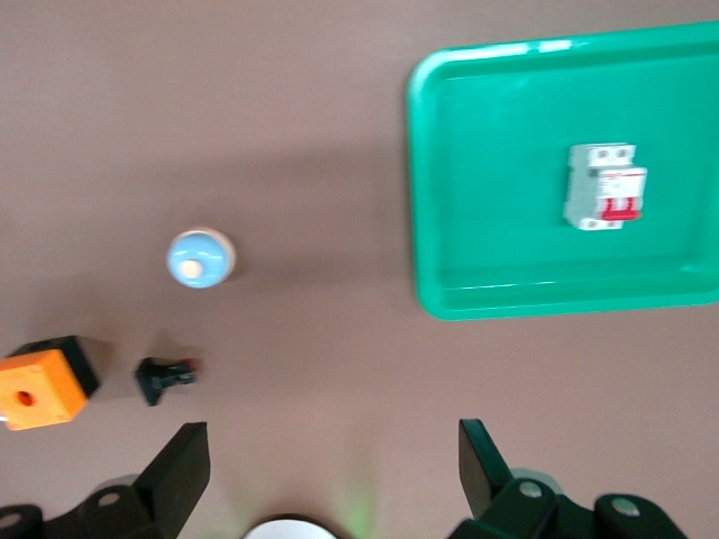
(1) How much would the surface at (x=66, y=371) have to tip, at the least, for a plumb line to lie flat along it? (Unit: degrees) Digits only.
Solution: 5
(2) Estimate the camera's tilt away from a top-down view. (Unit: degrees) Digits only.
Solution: 22
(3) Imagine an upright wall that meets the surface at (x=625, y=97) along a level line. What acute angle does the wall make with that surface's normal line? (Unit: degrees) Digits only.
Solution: 0
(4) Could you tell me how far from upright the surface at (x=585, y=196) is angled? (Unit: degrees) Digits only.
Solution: 1
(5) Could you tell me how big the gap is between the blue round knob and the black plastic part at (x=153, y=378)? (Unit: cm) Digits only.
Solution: 12.0
